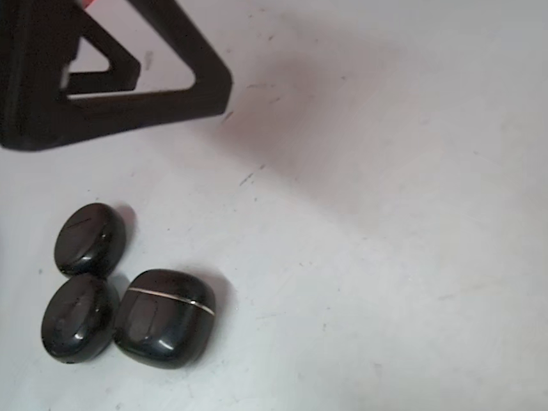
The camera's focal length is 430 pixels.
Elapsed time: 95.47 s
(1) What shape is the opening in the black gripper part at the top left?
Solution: The opening is roughly triangular with rounded corners.
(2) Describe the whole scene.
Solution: Three small, glossy black objects sit close together on a whitish surface at the lower left. Part of a black gripper reaches in from the top left, and the right side of the surface is mostly empty, with a few small dark marks elsewhere.
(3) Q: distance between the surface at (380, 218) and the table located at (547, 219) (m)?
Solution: 0.066 m
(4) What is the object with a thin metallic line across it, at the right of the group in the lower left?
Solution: It looks like a small glossy black case, similar to an earbud charging case.
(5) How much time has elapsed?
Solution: 95.47 s
